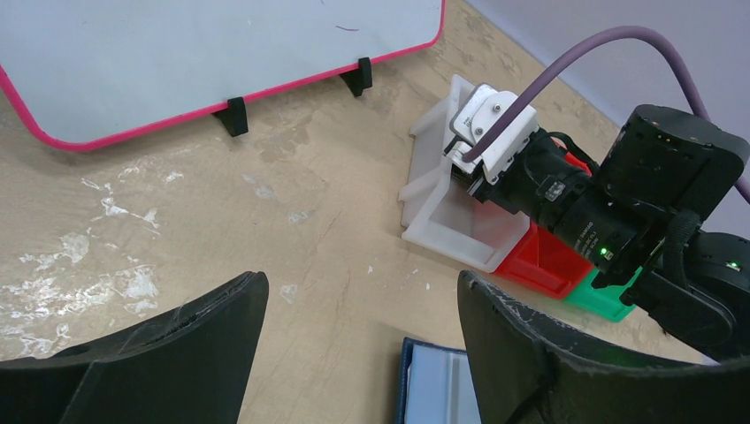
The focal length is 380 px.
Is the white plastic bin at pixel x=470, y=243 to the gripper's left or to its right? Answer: Right.
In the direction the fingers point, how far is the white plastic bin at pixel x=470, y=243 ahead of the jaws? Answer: About 16.3 centimetres.
